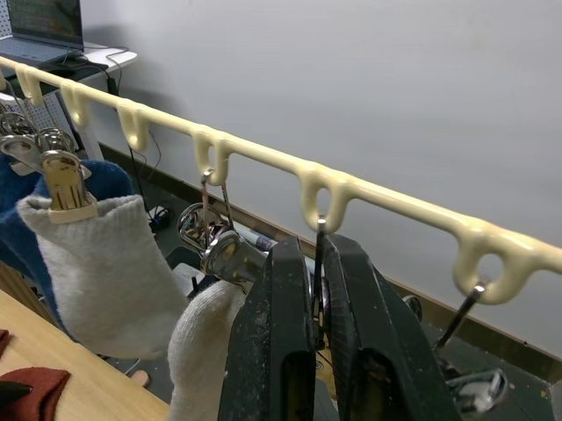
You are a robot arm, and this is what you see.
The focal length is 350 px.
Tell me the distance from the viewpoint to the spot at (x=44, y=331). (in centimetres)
Estimated at 33.5 centimetres.
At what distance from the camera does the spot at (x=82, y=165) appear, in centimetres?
That's 21.6 centimetres.
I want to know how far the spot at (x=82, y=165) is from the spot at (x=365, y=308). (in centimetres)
Roughly 21.2 centimetres in a straight line.
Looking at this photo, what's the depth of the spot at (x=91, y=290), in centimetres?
Roughly 20.8 centimetres.
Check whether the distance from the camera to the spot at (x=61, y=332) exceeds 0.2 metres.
Yes
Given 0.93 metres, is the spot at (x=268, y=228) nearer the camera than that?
No
